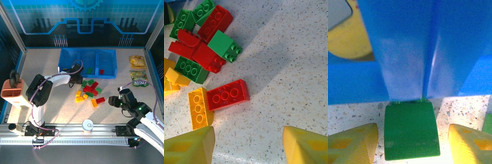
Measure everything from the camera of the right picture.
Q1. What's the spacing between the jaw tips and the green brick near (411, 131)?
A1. ~15 mm.

